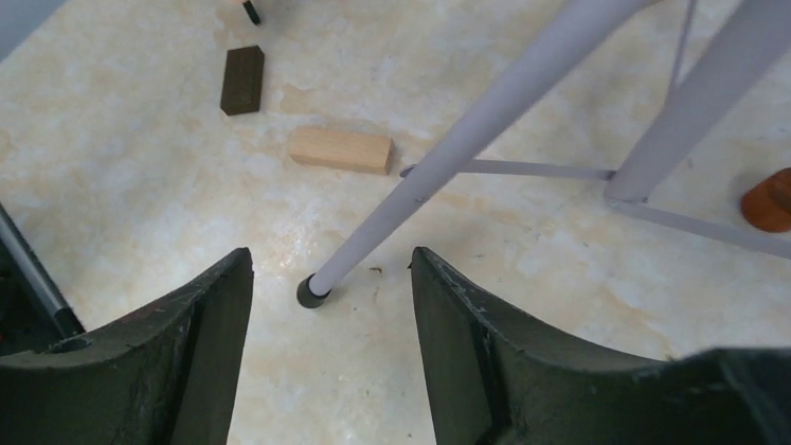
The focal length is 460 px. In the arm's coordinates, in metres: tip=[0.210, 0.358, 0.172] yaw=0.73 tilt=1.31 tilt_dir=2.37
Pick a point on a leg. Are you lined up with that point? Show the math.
Leg: at (753, 39)
Spot straight below the gripper: (397, 330)
Gap right in the picture ≈ 0.135 m
Gap up in the picture ≈ 0.056 m
Picture right, in the arm's axes = (cos(yaw), sin(yaw)) = (cos(0.73), sin(0.73)) = (0.745, 0.667)
Picture up, in the arm's axes = (-sin(yaw), cos(yaw)) = (-0.667, 0.745)
Move = gap right · picture right + gap up · picture up = 0.135 · (0.745, 0.667) + 0.056 · (-0.667, 0.745) = (0.063, 0.132) m
Target = tip + move = (0.210, 0.358) + (0.063, 0.132) = (0.273, 0.490) m
Length of the move = √(0.063² + 0.132²) = 0.146 m
Lined up (within 0.02 m)? 0.146 ≥ 0.02, so no
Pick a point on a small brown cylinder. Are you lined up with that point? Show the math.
Small brown cylinder: at (765, 203)
Spot straight below the gripper: (397, 330)
Gap right in the picture ≈ 0.209 m
Gap up in the picture ≈ 0.055 m
Picture right, in the arm's axes = (cos(yaw), sin(yaw)) = (cos(0.73), sin(0.73)) = (0.745, 0.667)
Picture up, in the arm's axes = (-sin(yaw), cos(yaw)) = (-0.667, 0.745)
Move = gap right · picture right + gap up · picture up = 0.209 · (0.745, 0.667) + 0.055 · (-0.667, 0.745) = (0.119, 0.180) m
Target = tip + move = (0.210, 0.358) + (0.119, 0.180) = (0.329, 0.538) m
Length of the move = √(0.119² + 0.180²) = 0.216 m
Lined up (within 0.02 m)? 0.216 ≥ 0.02, so no
